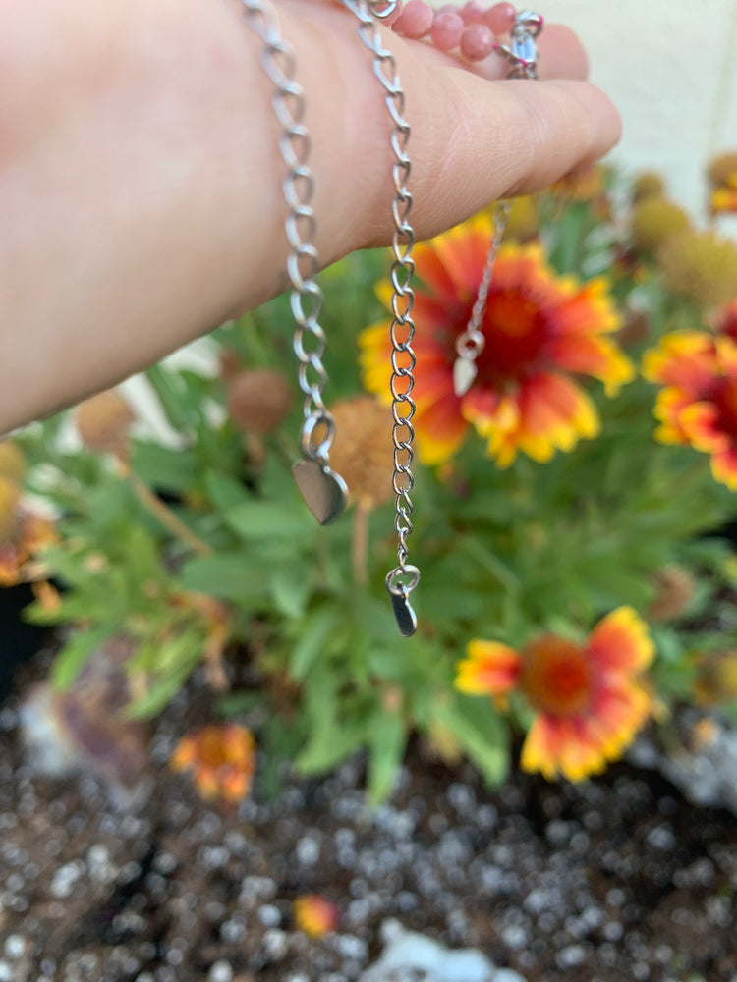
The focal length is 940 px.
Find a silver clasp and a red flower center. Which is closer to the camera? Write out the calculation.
Silver clasp: at (523, 45), depth ≈ 16.3 cm
Red flower center: at (511, 338), depth ≈ 22.0 cm
Comparison: 16.3 < 22.0
Closer: silver clasp
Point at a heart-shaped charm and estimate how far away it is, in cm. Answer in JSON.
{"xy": [320, 489], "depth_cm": 12.5}
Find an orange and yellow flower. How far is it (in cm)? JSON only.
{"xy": [511, 354], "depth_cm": 22.0}
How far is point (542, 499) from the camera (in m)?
0.29
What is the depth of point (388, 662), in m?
0.26
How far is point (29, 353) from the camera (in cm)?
11.3
